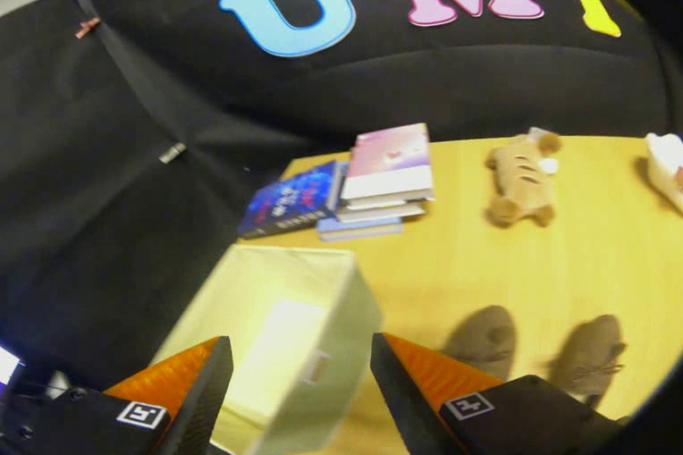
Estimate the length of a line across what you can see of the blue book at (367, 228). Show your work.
Real size ≈ 16.2 cm
Edges: (317, 230), (402, 227)
Size in the image = √((402 - 317)² + (230 - 227)²) = 85 px
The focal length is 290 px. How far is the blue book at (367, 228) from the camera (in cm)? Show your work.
Distance from the camera = focal length · real size / size in the image = 290 · 16.2 / 85 = 55.3 cm
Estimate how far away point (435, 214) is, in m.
0.512
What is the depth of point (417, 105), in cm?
66.9
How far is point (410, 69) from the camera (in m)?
0.591
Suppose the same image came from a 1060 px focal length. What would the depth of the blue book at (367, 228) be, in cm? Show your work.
Distance from the camera = focal length · real size / size in the image = 1060 · 16.2 / 85 = 202.0 cm
